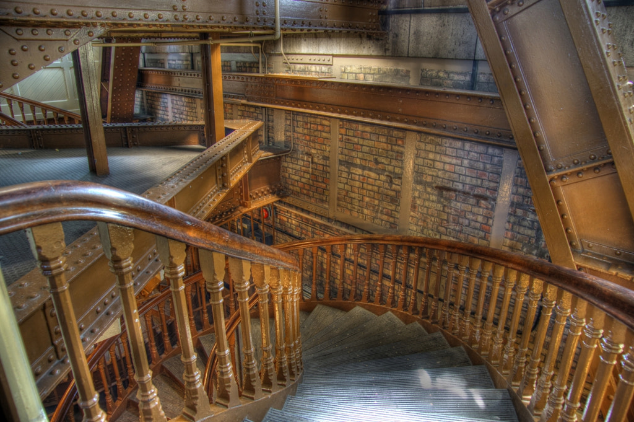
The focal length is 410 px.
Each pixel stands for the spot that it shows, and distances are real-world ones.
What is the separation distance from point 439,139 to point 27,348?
491cm

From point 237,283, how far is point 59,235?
0.88m

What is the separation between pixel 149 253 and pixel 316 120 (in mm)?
4334

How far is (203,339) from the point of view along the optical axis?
5066 millimetres

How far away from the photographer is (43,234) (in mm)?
1016

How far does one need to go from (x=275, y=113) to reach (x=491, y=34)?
514 cm

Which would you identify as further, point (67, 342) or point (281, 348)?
point (281, 348)

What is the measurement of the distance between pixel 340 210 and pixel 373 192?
0.81 metres

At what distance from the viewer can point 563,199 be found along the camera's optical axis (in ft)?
9.95

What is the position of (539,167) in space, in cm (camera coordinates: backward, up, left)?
(-302, 32, -164)

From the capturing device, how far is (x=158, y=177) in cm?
468

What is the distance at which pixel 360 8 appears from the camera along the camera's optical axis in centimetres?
567

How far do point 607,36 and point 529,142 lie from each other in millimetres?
792

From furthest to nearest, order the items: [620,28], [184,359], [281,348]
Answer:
[620,28], [281,348], [184,359]

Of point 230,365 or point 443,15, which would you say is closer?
point 230,365

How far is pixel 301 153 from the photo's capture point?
291 inches

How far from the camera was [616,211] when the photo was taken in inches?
113

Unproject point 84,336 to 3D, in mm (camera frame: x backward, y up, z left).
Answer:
(-2393, -732, 1361)

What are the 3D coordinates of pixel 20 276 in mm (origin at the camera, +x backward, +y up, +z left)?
(-2443, -392, 1775)

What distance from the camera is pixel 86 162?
5277 millimetres

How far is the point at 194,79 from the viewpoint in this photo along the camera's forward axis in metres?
9.07

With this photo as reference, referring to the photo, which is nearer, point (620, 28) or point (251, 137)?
point (620, 28)

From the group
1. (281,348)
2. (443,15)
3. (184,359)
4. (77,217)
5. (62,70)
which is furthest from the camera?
(62,70)
